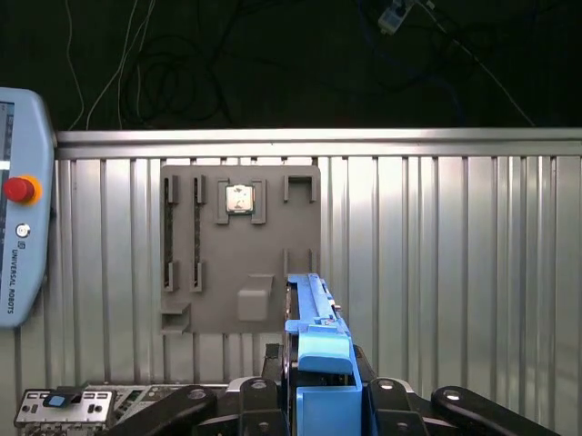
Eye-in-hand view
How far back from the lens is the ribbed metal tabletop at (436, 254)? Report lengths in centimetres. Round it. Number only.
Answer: 48
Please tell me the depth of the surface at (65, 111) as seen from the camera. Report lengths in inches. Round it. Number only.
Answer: 51
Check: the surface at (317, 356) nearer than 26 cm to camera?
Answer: yep
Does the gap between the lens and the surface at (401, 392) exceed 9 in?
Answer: nope
